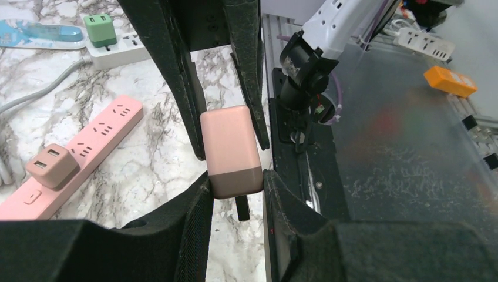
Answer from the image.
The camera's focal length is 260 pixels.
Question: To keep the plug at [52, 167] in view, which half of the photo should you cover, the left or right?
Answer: Right

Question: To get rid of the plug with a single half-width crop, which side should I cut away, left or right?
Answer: Left

